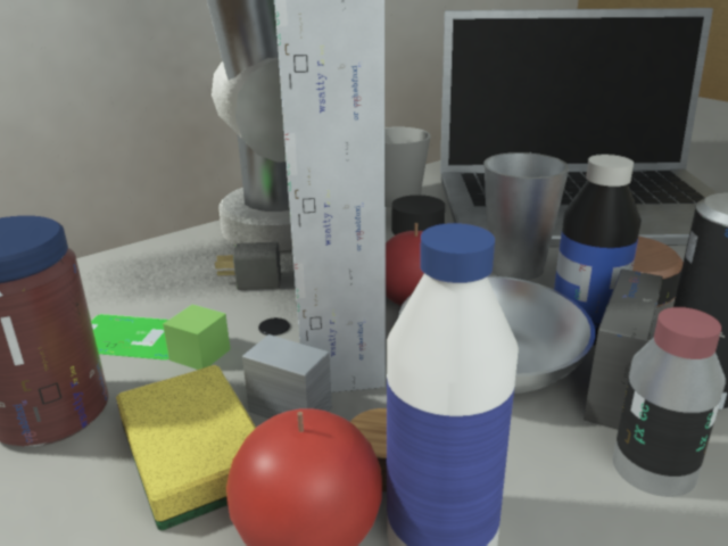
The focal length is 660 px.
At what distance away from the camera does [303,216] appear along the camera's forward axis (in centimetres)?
39.1

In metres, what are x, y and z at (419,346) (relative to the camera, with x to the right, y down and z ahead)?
(0.023, 0.030, 0.271)

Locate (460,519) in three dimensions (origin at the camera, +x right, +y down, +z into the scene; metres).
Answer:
(0.044, 0.112, 0.300)

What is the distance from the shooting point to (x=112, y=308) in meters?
0.56

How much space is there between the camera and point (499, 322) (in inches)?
10.78

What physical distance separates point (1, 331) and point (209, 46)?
2.215 feet

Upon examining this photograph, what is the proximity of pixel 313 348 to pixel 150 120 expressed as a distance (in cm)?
62.8

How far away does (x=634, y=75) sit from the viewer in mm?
786

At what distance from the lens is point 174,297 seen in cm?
57.6

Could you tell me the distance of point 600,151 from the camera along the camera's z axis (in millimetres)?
820

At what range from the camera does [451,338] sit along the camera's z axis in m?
0.27

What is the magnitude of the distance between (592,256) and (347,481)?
0.857 feet

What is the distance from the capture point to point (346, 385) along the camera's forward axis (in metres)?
0.45

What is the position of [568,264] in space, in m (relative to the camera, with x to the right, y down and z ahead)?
(0.150, -0.006, 0.483)

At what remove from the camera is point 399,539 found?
12.68 inches

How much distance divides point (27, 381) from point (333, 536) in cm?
20.7
